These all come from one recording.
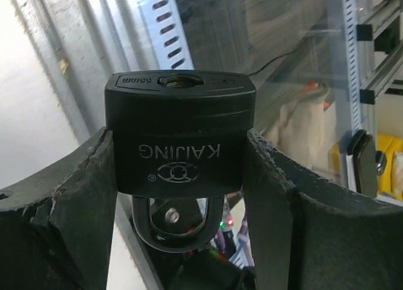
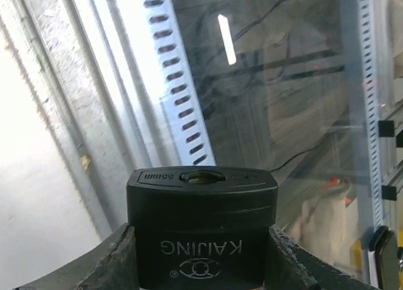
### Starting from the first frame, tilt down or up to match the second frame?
up

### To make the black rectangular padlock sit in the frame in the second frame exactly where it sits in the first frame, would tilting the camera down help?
yes

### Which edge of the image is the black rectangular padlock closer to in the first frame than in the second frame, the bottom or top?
top

